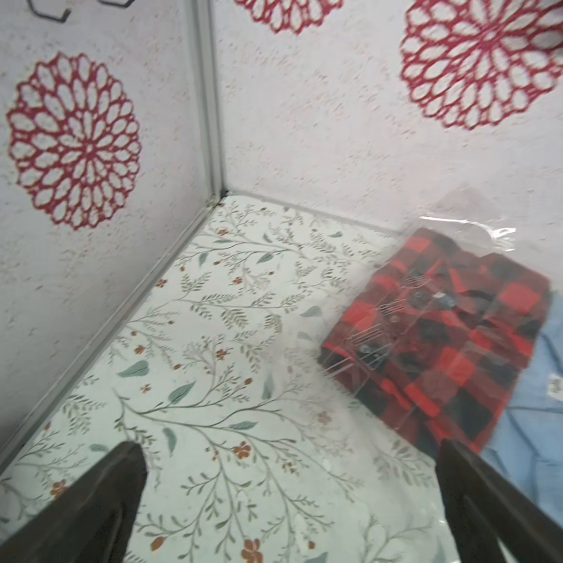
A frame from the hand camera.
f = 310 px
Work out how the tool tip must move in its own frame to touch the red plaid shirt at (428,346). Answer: It's 15 centimetres to the right, 15 centimetres down and 24 centimetres forward.
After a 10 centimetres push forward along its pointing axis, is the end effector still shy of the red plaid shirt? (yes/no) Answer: Yes
